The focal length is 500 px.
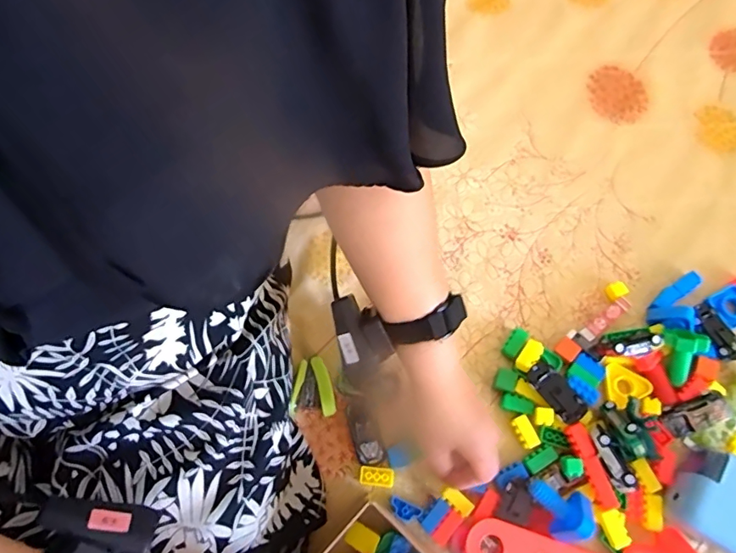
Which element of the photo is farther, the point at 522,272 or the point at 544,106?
the point at 544,106

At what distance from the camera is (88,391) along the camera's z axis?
13.48 inches

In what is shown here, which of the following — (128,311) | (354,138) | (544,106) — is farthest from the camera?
(544,106)

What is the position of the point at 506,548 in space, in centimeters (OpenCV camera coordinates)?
(13.0, 25.5, 46.7)

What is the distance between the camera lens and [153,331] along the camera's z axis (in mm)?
346

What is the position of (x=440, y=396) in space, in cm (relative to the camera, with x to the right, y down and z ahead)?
(6.0, 9.9, 41.0)

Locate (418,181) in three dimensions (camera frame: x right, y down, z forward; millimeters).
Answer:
(30, -56, 294)

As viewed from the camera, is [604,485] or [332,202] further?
[604,485]

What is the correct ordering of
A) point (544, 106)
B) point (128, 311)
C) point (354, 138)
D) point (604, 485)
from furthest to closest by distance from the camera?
point (544, 106)
point (604, 485)
point (128, 311)
point (354, 138)

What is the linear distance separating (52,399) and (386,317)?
239mm

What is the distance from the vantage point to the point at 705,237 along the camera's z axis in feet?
1.956

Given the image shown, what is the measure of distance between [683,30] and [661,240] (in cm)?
32.3

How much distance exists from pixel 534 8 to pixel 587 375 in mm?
515

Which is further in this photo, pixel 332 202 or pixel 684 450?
pixel 684 450

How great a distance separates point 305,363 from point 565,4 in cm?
61.3

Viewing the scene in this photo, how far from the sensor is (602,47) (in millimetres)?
680

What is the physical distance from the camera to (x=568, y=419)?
49.9 centimetres

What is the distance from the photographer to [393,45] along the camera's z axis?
0.208m

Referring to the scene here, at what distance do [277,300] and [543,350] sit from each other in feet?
0.930

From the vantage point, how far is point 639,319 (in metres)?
0.558

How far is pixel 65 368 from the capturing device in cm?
32.4

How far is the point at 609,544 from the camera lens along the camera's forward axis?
18.75 inches

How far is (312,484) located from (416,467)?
0.102 metres
